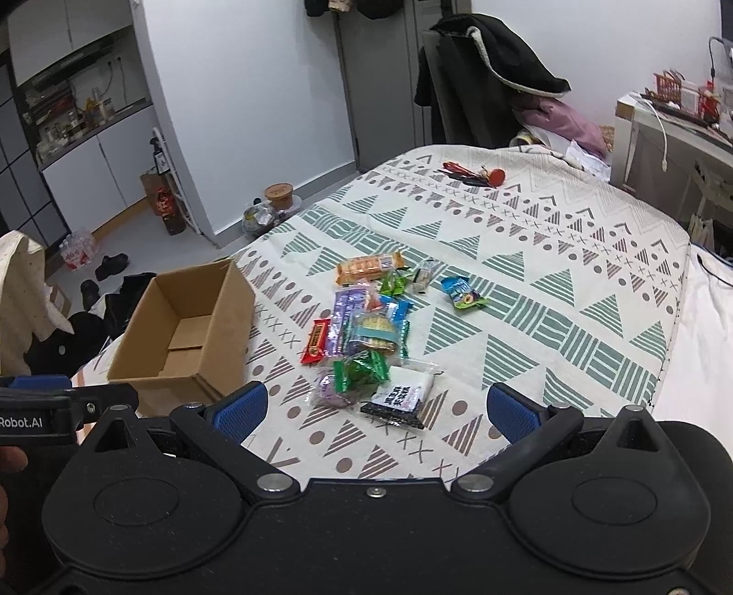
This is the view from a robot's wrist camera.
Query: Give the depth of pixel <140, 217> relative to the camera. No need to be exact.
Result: The camera is separated from pixel <140, 217> by 6ft.
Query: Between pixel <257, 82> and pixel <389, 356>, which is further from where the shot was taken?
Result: Between pixel <389, 356> and pixel <257, 82>, the one lying at greater depth is pixel <257, 82>.
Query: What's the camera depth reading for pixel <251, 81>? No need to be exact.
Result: The distance between the camera and pixel <251, 81> comes out to 4ft.
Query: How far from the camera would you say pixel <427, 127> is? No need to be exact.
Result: Pixel <427, 127> appears at a camera distance of 5ft.
